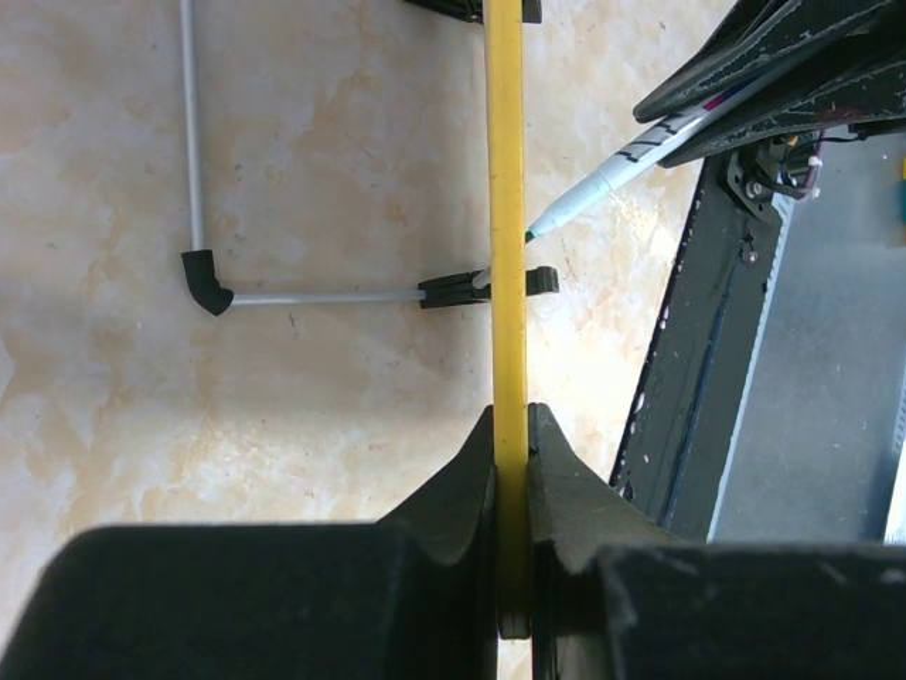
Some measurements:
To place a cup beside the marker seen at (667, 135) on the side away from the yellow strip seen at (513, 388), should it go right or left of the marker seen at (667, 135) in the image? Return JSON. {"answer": "right"}
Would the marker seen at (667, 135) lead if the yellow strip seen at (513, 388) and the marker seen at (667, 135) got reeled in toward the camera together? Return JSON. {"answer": "no"}
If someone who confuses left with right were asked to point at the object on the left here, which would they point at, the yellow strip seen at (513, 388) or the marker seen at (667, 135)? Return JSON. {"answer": "the marker"}
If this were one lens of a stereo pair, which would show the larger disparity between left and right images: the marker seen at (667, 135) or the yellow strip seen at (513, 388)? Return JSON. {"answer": "the yellow strip"}
